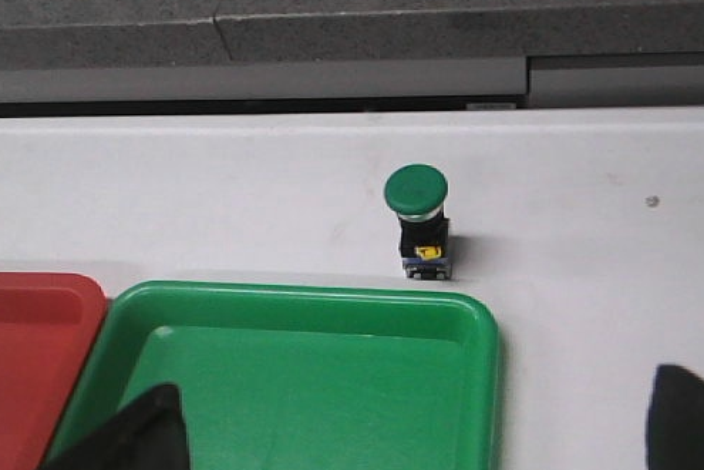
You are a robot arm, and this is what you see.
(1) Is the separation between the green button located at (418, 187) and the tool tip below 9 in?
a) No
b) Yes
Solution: a
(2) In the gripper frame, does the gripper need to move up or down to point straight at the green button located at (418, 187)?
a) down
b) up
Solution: a
